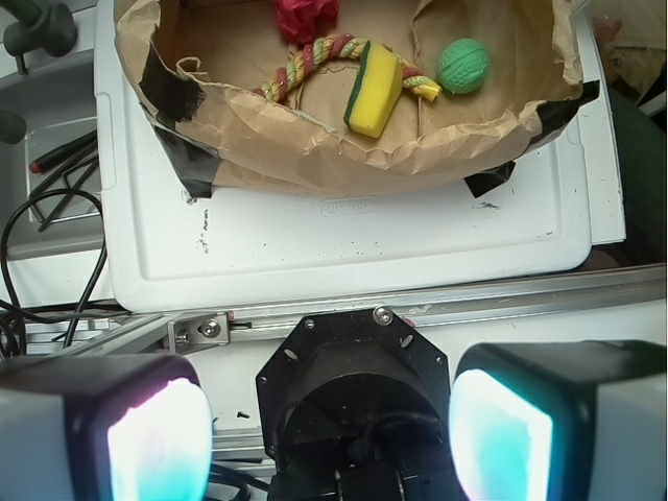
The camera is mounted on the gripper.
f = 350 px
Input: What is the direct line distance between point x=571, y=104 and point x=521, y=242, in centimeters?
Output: 13.6
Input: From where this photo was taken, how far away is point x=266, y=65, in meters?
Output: 0.282
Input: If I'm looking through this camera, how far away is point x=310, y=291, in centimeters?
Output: 28.4
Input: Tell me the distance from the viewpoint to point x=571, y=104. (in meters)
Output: 0.160
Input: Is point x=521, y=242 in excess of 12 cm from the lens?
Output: Yes
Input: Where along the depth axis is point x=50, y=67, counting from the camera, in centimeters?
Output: 32.4
